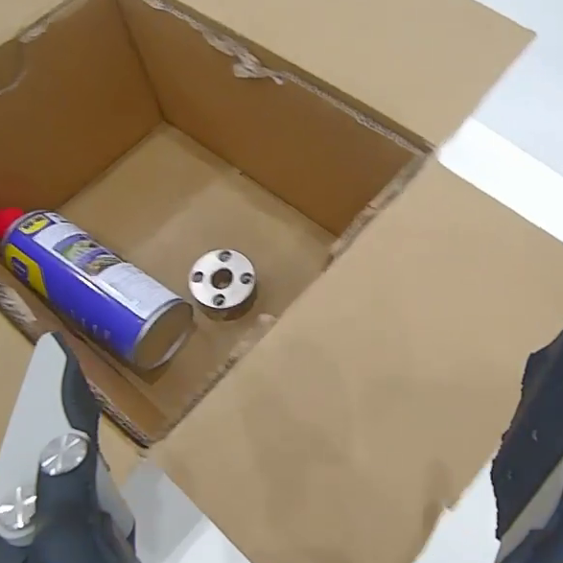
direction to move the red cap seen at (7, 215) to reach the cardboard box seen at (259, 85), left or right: right
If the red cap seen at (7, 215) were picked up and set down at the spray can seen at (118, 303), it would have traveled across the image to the right.
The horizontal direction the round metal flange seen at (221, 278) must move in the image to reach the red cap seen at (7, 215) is left.
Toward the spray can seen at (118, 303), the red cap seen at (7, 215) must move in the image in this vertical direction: down.
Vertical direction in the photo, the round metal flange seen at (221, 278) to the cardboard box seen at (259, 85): up.
